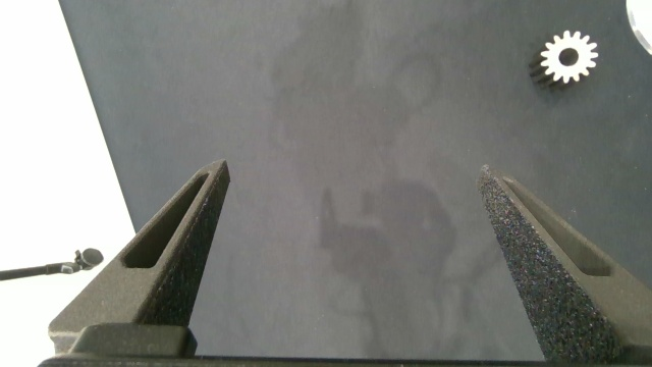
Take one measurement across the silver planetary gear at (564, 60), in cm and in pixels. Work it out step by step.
Physical span ≈ 3.8 cm
Opposite edges: (546, 46), (583, 75)
Span in the image = √((583 - 546)² + (75 - 46)²) = 47 px
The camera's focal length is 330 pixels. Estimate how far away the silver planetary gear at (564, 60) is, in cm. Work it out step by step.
Distance = focal length × physical span / span in the image = 330 × 3.8 / 47 = 26.7 cm
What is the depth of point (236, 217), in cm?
36.1
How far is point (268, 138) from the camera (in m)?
0.350
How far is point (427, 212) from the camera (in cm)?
32.3
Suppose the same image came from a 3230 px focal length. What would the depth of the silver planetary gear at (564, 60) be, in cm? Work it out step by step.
Distance = focal length × physical span / span in the image = 3230 × 3.8 / 47 = 261.1 cm
